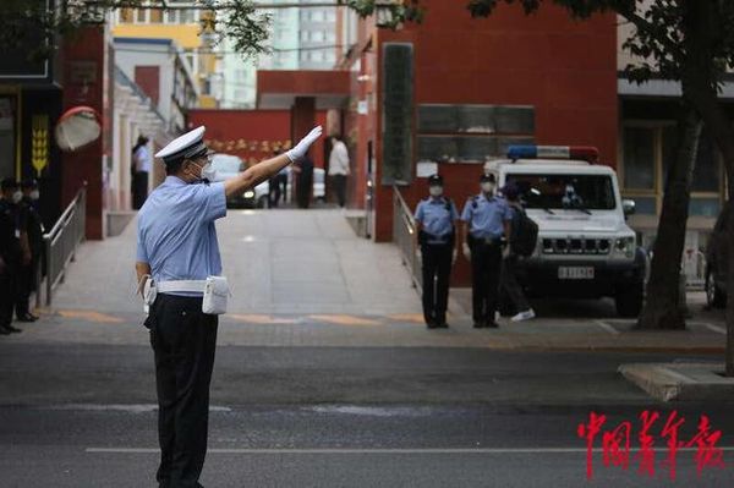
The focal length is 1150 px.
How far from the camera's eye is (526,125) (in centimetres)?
2139

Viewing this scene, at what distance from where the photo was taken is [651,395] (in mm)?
10344

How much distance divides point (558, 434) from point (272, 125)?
42236 mm

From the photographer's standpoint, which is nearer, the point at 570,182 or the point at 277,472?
the point at 277,472

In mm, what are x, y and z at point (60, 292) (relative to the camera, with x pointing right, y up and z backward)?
(-4584, -732, -17234)

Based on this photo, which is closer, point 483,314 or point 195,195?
point 195,195

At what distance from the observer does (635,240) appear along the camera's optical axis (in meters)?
16.4

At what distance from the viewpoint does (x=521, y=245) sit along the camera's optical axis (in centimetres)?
1527

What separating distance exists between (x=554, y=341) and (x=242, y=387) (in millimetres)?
4902

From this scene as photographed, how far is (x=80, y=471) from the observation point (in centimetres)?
719

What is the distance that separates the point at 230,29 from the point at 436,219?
13.7 ft

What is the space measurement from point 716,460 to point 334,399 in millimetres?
3631

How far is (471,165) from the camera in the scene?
69.5 feet

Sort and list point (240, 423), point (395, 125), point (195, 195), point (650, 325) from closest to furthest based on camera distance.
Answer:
1. point (195, 195)
2. point (240, 423)
3. point (650, 325)
4. point (395, 125)

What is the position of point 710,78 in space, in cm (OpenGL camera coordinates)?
(333, 160, -1119)

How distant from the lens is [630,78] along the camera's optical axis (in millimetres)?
14273

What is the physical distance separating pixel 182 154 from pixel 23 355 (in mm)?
7274

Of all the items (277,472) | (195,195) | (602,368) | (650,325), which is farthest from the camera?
(650,325)

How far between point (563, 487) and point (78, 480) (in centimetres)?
291

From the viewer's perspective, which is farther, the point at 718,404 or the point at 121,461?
the point at 718,404

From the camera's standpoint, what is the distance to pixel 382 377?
11422 mm

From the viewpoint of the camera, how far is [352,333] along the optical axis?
14820 mm

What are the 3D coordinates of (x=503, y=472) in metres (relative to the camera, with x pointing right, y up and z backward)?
(0.86, -1.44, -7.23)
